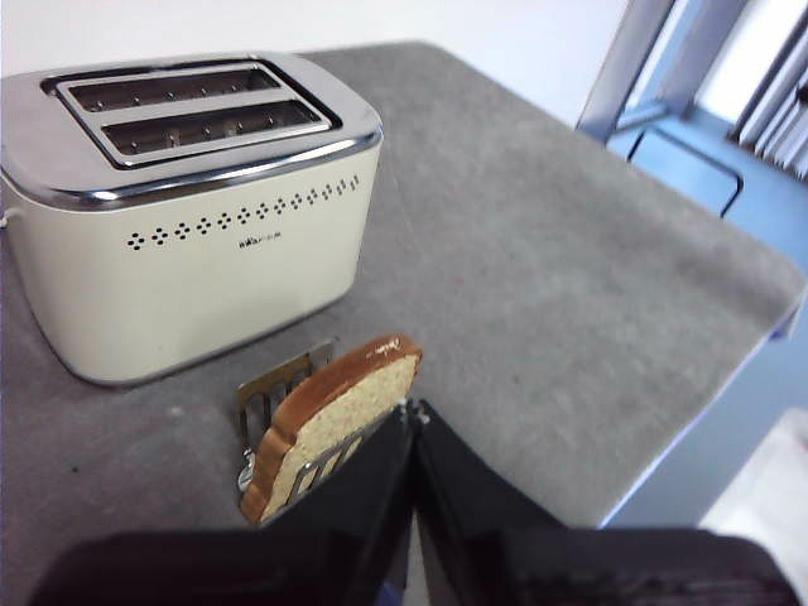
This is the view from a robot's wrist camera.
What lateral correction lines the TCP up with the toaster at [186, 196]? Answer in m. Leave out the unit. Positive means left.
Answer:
+0.132
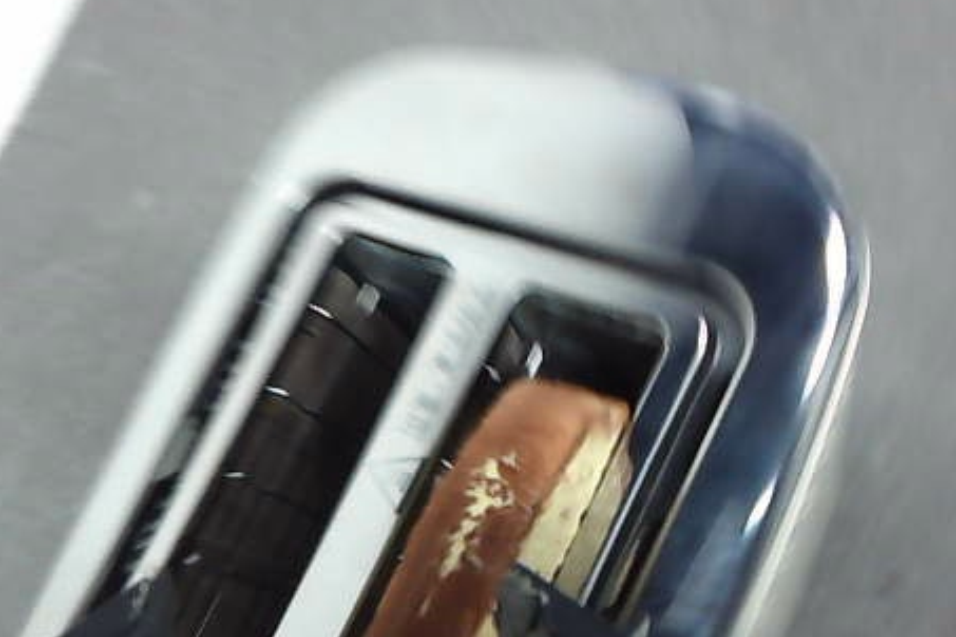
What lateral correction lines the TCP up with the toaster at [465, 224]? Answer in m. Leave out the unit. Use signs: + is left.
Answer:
-0.032
